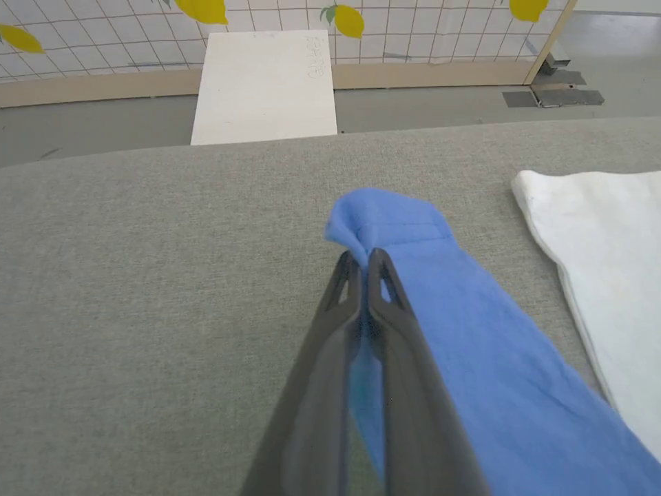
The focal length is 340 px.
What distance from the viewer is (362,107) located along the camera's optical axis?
738 millimetres

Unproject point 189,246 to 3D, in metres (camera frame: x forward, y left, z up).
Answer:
(0.196, 0.079, 0.001)

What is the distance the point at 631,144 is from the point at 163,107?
0.827 meters

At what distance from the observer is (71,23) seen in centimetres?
59.0

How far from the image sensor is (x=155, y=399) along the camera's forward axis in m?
0.161

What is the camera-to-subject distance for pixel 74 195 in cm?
22.1

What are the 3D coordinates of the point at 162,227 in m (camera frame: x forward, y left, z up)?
(0.203, 0.099, 0.012)

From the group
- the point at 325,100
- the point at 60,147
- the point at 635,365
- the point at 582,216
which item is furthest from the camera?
the point at 60,147

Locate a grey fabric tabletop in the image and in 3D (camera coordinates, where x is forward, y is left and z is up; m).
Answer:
(87,288), at (0.188, 0.131, -0.022)

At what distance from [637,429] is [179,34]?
80.0cm

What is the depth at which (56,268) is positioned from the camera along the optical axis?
19.6cm

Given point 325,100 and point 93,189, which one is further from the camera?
point 325,100

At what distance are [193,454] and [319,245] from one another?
4.48 inches

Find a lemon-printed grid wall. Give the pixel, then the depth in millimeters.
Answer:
(120,34), 616 millimeters

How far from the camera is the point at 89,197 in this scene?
0.219 m

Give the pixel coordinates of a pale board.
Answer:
(264,86)

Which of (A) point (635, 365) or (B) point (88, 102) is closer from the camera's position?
(A) point (635, 365)

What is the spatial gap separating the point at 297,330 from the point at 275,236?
5.6cm

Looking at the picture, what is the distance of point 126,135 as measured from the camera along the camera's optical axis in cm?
72.5

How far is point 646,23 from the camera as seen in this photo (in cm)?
86.2
